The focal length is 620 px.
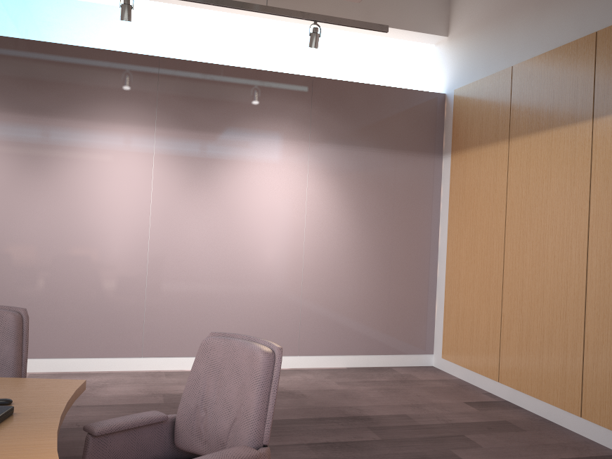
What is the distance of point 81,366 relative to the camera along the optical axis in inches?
233

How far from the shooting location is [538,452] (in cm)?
420

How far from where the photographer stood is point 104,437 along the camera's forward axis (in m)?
2.45

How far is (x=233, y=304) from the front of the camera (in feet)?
20.6

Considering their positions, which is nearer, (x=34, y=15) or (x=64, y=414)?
(x=64, y=414)

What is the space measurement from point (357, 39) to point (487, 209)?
2.49 metres

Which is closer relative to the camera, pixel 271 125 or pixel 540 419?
pixel 540 419

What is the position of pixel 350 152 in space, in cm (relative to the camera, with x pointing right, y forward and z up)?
(48, 662, 82)

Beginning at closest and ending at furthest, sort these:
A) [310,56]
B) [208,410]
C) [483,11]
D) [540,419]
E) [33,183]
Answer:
1. [208,410]
2. [540,419]
3. [33,183]
4. [483,11]
5. [310,56]

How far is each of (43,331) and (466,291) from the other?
407 cm

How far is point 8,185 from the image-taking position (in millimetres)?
5719

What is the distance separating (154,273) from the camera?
6077 millimetres

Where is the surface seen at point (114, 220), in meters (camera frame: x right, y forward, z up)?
(-1.81, 5.97, 0.09)

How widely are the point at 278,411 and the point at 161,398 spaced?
0.99 m

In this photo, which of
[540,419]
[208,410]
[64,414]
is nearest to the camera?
[64,414]

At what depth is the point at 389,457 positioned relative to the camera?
13.0ft

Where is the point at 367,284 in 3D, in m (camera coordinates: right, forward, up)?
(0.66, 6.68, -0.59)

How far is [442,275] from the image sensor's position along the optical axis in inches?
268

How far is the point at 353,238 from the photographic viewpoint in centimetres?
663

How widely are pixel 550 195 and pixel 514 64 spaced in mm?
1379

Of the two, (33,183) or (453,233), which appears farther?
(453,233)

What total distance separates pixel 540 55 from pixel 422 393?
3161 millimetres

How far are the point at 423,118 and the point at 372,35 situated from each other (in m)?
1.13
